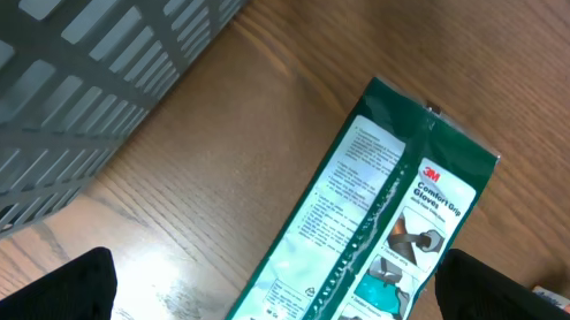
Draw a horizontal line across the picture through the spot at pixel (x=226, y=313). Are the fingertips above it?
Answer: yes
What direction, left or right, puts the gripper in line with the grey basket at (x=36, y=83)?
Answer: left
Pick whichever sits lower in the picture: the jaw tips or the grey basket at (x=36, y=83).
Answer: the jaw tips
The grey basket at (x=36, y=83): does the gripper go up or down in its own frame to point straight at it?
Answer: up
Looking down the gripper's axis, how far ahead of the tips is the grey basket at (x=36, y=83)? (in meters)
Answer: 0.050 m
